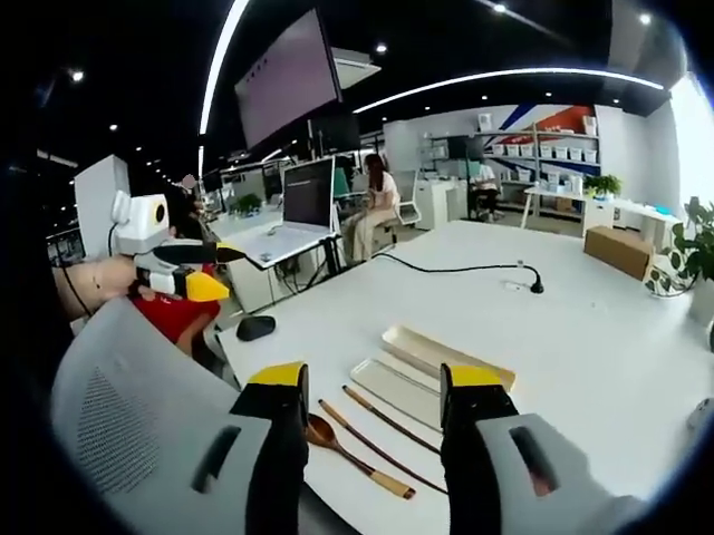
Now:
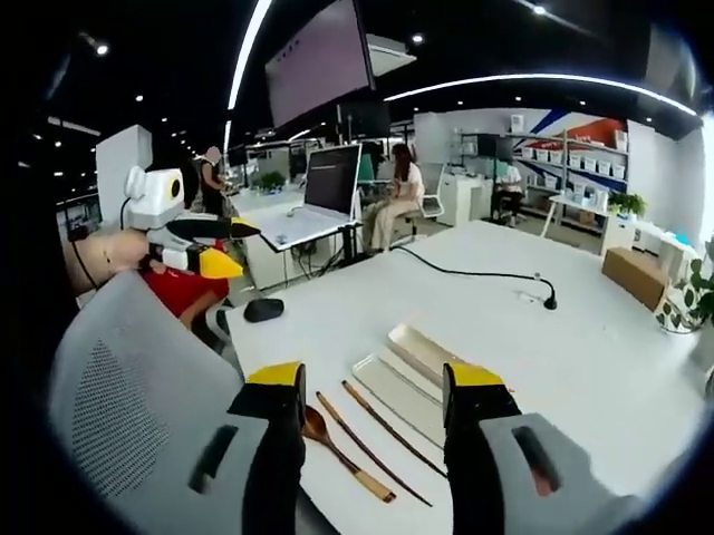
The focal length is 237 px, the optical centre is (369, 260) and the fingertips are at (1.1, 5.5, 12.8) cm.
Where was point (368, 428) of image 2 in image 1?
[375, 429]
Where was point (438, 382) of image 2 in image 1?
[438, 378]
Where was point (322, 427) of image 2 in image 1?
[330, 433]
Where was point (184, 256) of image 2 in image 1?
[171, 280]
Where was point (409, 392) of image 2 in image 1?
[413, 390]
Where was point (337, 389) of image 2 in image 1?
[339, 395]
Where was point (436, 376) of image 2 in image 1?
[436, 371]
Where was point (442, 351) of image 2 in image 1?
[439, 346]
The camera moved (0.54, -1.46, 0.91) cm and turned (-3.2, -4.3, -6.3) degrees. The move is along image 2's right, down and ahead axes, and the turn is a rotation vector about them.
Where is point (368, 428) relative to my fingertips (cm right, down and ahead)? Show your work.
Match in image 1: (375, 429)
Lens distortion: too large to triangulate
Depth ≈ 25.7 cm
Right of the camera ≈ -0.1 cm
Down from the camera ≈ 22.3 cm
From the fingertips = (right, down, depth) - fingertips = (-0.1, 22.3, 25.7) - (1.1, 5.5, 12.8) = (-1.2, 16.8, 12.9) cm
Between the fingers? no
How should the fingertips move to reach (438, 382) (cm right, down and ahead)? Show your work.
Match in image 1: (438, 378)
Lens distortion: too large to triangulate
Depth ≈ 31.3 cm
Right of the camera ≈ 10.5 cm
Down from the camera ≈ 18.5 cm
From the fingertips = (right, down, depth) - fingertips = (10.5, 18.5, 31.3) - (1.1, 5.5, 12.8) = (9.4, 13.0, 18.5) cm
Between the fingers? no
